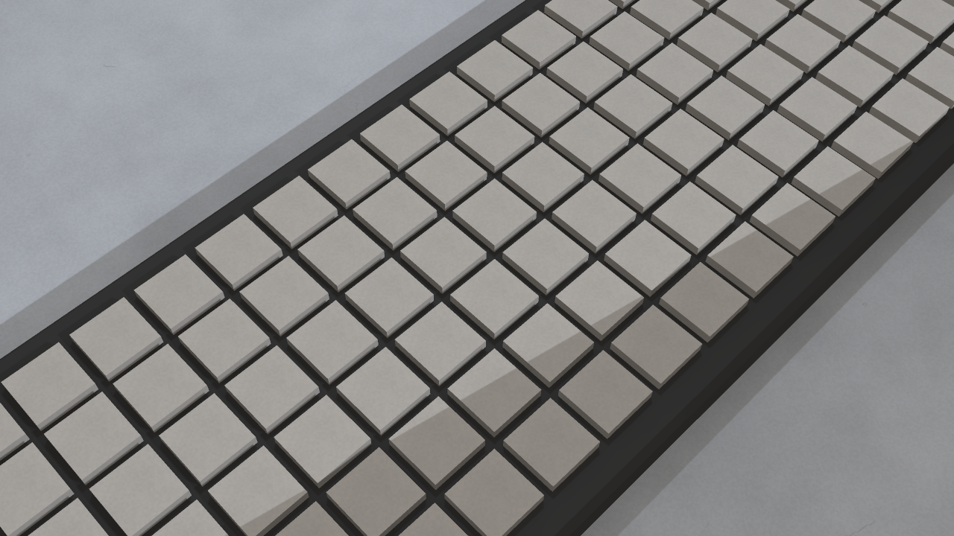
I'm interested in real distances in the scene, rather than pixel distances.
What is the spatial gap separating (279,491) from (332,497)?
0.012 m

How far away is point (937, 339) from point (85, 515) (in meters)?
0.219

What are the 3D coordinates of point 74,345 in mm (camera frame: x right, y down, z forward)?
(-100, 19, 268)

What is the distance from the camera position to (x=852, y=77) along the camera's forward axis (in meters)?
0.318

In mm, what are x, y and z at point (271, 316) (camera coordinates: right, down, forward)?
(-52, 12, 269)

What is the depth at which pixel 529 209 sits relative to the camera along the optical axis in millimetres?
289

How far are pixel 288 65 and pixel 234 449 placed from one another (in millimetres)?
141

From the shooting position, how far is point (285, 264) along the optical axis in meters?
0.278

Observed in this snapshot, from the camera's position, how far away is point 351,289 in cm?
27.4

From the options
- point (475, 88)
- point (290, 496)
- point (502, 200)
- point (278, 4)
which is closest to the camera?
point (290, 496)

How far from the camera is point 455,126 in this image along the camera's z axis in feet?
1.008

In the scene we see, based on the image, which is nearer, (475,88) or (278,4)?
(475,88)

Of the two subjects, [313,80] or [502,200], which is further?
[313,80]

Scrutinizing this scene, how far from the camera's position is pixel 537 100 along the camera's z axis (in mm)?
312

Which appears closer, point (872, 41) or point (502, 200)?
point (502, 200)

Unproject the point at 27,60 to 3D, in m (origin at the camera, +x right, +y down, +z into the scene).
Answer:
(-0.143, -0.066, 0.342)

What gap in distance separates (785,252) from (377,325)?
10.9 cm

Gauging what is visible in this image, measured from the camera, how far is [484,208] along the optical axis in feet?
0.949

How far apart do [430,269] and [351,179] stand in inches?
1.46

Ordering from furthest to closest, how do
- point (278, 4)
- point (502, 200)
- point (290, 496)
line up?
point (278, 4)
point (502, 200)
point (290, 496)

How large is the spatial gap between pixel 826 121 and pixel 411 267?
0.127 m

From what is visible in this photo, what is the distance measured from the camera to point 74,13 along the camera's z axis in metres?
0.354

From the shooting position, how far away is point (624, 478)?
251mm
